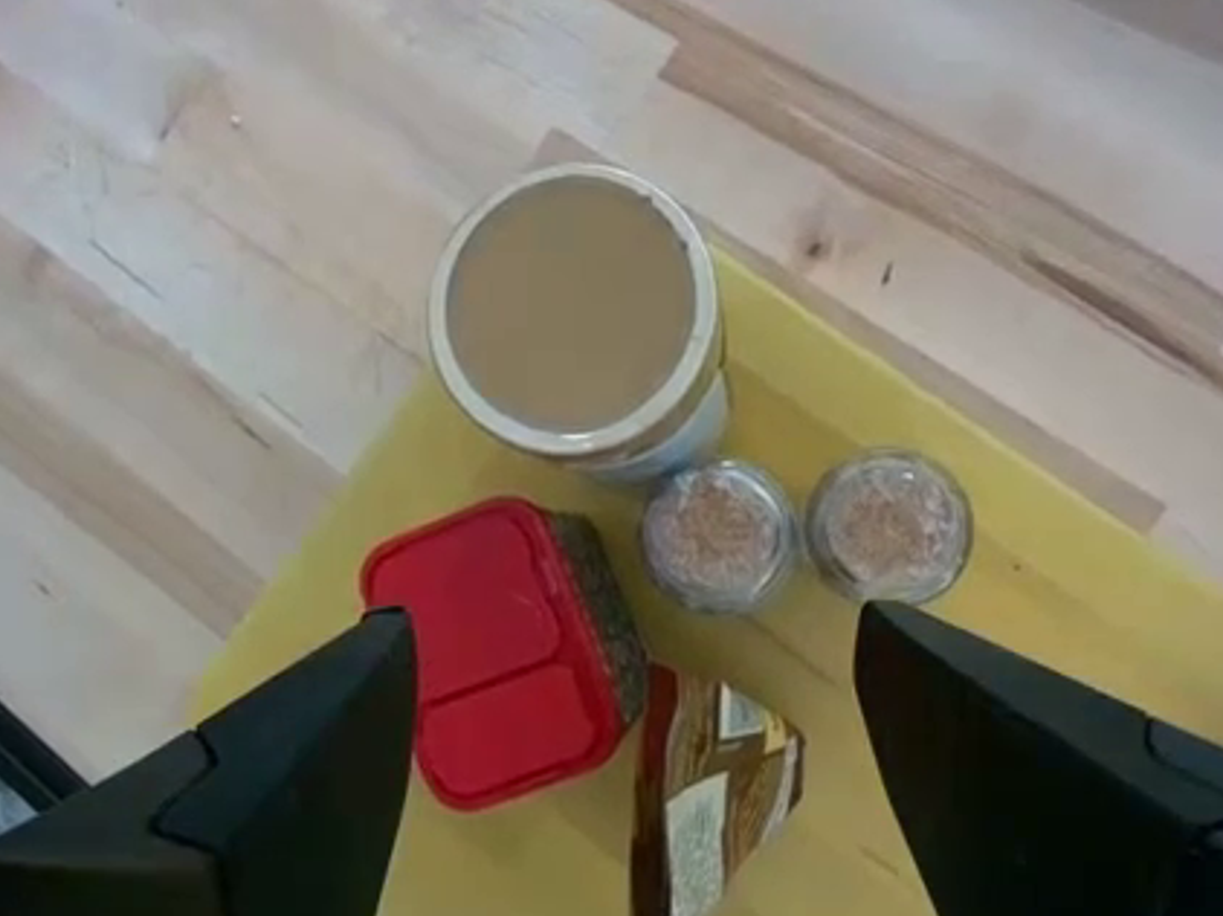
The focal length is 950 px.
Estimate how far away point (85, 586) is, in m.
0.332
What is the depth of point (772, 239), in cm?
29.0
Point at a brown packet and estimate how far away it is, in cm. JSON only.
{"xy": [725, 752], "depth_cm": 23.0}
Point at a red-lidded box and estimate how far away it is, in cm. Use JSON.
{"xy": [499, 584], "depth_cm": 21.5}
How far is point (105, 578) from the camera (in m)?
0.330
